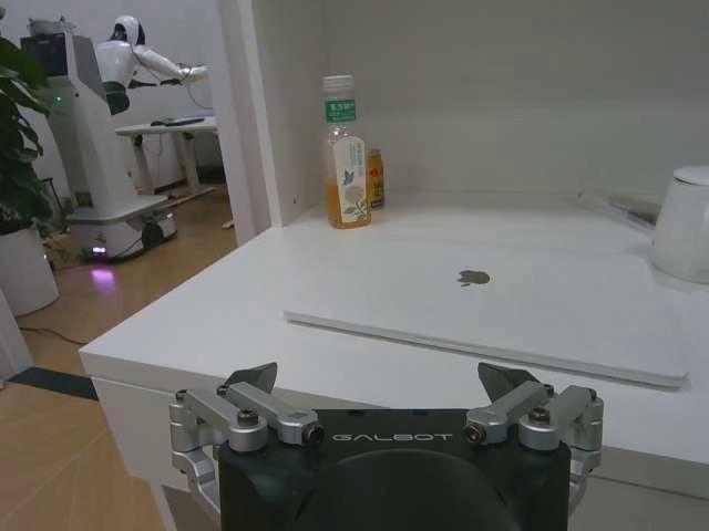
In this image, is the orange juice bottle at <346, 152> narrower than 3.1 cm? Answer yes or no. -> no
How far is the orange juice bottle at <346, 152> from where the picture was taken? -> 0.584 m
